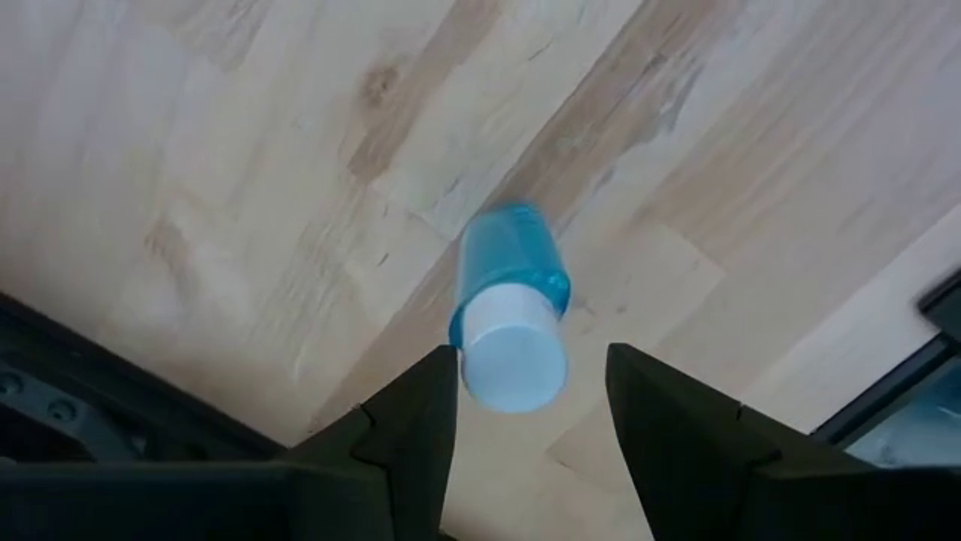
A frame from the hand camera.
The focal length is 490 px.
Work out how far the gripper fingertips are from the white cap. (Unit: centimetres) 0.4 centimetres
